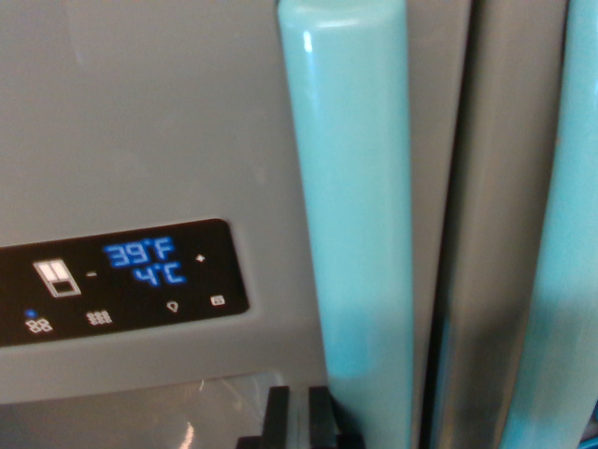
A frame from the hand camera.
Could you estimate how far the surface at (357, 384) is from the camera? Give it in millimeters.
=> Close to 141 millimeters.
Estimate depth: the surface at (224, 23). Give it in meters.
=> I'd estimate 0.118 meters.
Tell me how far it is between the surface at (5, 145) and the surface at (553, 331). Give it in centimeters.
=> About 13.6 centimeters.
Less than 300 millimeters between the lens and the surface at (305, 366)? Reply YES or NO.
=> YES.
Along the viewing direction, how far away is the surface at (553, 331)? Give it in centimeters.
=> 13.7 centimeters.
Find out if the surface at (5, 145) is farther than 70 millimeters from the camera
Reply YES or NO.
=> YES.
